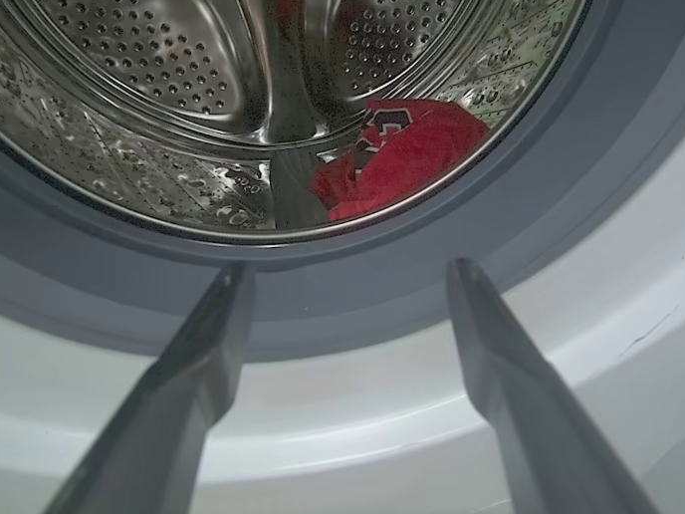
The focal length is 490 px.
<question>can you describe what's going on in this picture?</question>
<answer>the camera is looking through the round opening of what looks like a washing machine, with a shiny metal drum inside. a bright red piece of fabric with a dark and white patch lies at the bottom of the drum. the opening has a grey rim with a white surround.</answer>
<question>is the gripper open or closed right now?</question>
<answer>it's open, with a clear gap between the fingers.</answer>
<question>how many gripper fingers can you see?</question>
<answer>there are two gripper fingers in view.</answer>
<question>Depth to the porthole at column 342, row 319, please. Measure in inches. Reply in plain English.</question>
<answer>Measured from the camera, the porthole at column 342, row 319 is 9.6 inches away.</answer>
